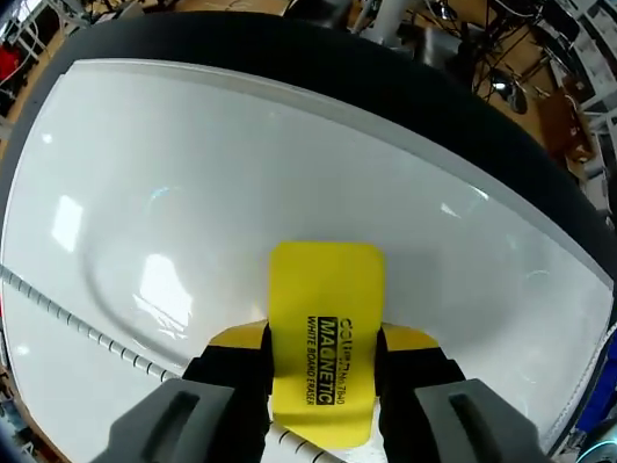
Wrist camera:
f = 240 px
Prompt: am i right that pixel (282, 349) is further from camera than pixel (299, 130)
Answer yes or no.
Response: No

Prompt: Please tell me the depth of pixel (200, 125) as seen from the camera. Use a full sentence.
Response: Looking through the camera, pixel (200, 125) is about 134 millimetres away.

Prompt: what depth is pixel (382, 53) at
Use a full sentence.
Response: In this image, the depth of pixel (382, 53) is roughly 146 millimetres.

